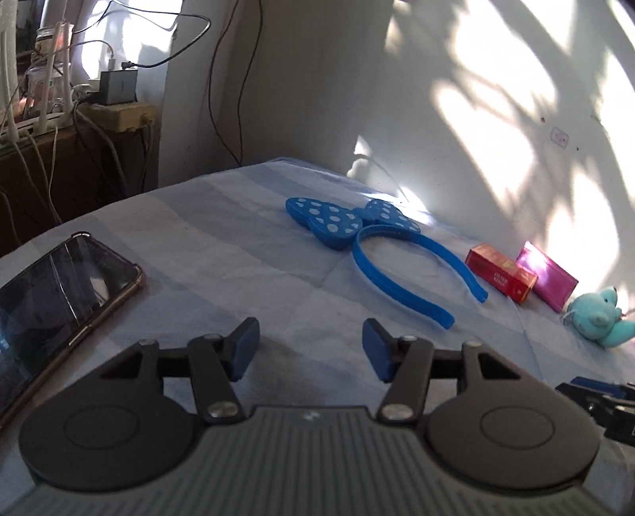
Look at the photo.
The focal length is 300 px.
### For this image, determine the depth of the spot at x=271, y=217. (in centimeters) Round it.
about 28 cm

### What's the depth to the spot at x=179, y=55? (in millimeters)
about 349 mm

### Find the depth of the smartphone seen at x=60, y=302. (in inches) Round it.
about 5 in

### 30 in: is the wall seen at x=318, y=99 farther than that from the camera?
no

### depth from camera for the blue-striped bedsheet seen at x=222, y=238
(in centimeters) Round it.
about 23 cm

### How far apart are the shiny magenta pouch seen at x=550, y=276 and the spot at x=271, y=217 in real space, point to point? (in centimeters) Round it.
about 36 cm

